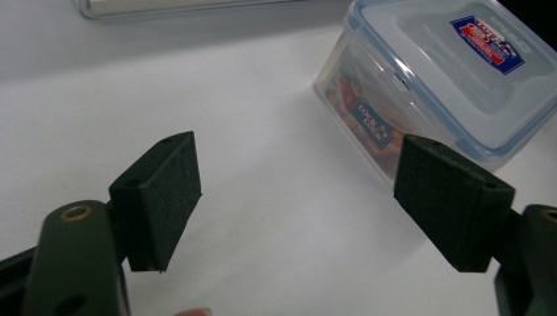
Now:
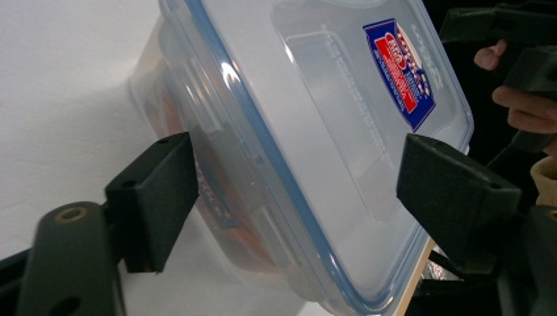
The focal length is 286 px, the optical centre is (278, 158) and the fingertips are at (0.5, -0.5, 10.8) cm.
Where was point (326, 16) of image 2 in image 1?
[424, 19]
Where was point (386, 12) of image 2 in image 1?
[466, 13]
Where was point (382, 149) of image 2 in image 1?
[478, 80]
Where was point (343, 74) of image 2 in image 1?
[441, 45]
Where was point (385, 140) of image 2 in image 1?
[479, 75]
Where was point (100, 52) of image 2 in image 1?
[299, 72]
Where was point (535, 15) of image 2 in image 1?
out of view
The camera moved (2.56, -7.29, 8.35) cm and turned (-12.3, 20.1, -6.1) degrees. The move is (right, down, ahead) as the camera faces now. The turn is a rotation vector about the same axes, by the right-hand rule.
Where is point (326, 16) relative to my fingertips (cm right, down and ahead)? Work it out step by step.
In image 1: (424, 19)
Lens distortion: small
Corrected for the turn = (424, 19) rotated by (12.3, -20.1, 6.1) degrees = (339, -31)
Shift in y = -31 - 16 = -47 px
Pixels from centre = -31 - 158 = -189 px
Depth = (focal length * move down - pixels from centre * move ahead) / shift = (286 * (-7.29) - (-189) * 8.35) / (-47) = (-2084.94 - (-1578.15)) / (-47) = -506.79 / (-47) = 10.8 cm
Right of the camera = (x - centre x) * depth / focal length = (326 - 278) * 10.8 / 286 = 1.8 cm
Down from the camera = (y - centre y) * depth / focal length = (16 - 158) * 10.8 / 286 = -5.4 cm
From the fingertips = (right, down, depth) - fingertips = (1.8, -5.4, 10.8) - (0.5, -0.5, 10.8) = (1.3, -4.9, 0.0) cm
Between the fingers? no
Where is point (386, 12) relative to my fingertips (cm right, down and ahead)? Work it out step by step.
In image 1: (466, 13)
Lens distortion: small
Corrected for the turn = (466, 13) rotated by (12.3, -20.1, 6.1) degrees = (375, -26)
Shift in y = -26 - 12 = -38 px
Pixels from centre = -26 - 158 = -184 px
Depth = (focal length * move down - pixels from centre * move ahead) / shift = (286 * (-7.29) - (-184) * 8.35) / (-38) = (-2084.94 - (-1536.4)) / (-38) = -548.54 / (-38) = 14.4 cm
Right of the camera = (x - centre x) * depth / focal length = (386 - 278) * 14.4 / 286 = 5.4 cm
Down from the camera = (y - centre y) * depth / focal length = (12 - 158) * 14.4 / 286 = -7.4 cm
From the fingertips = (right, down, depth) - fingertips = (5.4, -7.4, 14.4) - (0.5, -0.5, 10.8) = (4.9, -6.9, 3.6) cm
Between the fingers? no
